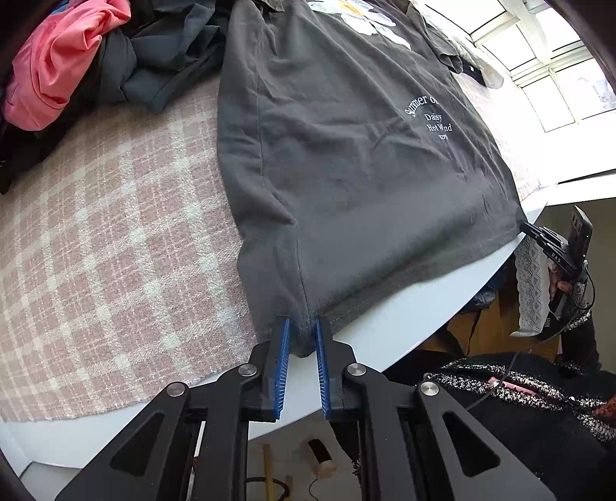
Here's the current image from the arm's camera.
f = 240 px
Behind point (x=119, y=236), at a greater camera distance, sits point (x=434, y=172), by 0.087 m.
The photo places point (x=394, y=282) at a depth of 0.191 m.
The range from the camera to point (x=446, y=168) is 0.221 m.
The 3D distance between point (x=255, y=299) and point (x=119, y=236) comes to 0.106 m.
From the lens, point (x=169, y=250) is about 0.137 m away.
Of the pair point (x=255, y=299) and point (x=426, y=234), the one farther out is point (x=426, y=234).
